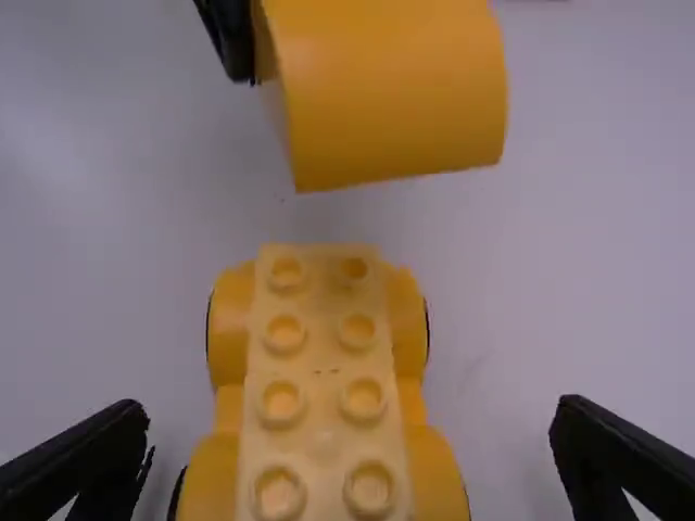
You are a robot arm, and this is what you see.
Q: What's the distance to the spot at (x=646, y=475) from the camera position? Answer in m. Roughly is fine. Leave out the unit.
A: 0.07
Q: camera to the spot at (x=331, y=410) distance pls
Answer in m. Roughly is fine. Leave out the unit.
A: 0.08
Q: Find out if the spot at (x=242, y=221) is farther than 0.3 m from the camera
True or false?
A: False.
